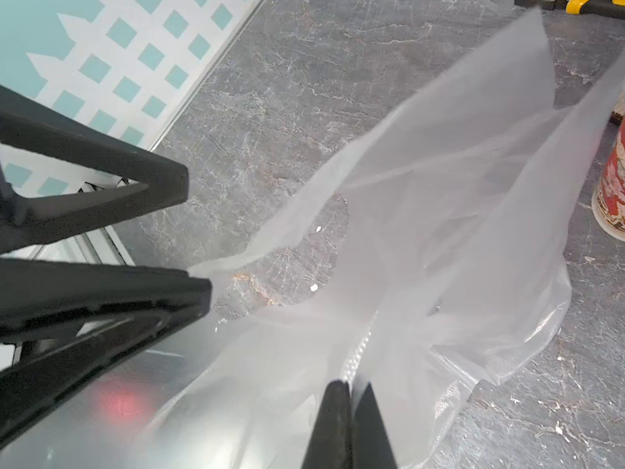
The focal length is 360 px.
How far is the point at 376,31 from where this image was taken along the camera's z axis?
17.07 inches

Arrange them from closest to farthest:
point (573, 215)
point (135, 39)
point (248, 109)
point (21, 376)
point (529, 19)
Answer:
point (21, 376) < point (573, 215) < point (529, 19) < point (248, 109) < point (135, 39)

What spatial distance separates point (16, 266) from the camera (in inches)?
3.72

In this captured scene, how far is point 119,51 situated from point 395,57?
39.4 cm

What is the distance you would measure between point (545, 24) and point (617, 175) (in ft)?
0.718

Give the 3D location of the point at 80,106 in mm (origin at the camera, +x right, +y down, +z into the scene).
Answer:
(-325, -171, 542)

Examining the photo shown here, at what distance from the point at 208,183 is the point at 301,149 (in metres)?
0.141

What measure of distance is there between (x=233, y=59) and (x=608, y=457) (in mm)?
588

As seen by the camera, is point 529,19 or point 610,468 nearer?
point 610,468

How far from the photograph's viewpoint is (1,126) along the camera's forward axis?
13.1 centimetres

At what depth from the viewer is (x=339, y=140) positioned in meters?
0.423

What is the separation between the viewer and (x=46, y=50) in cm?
48.4

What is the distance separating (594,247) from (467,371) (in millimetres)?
145

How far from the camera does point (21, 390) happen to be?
115 millimetres

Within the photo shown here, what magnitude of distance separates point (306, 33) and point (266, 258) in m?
0.290

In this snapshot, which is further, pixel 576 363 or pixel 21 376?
pixel 576 363

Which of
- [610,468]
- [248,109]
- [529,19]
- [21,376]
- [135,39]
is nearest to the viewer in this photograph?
[21,376]

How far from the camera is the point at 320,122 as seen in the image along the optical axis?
44.1 cm

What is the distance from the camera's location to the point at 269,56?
0.506 meters

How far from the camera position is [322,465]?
0.233ft

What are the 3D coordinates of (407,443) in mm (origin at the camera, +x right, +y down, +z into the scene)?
(83, 165, 319)

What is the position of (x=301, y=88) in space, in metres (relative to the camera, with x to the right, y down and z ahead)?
(-0.013, -0.180, 0.468)

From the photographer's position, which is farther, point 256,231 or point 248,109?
point 248,109
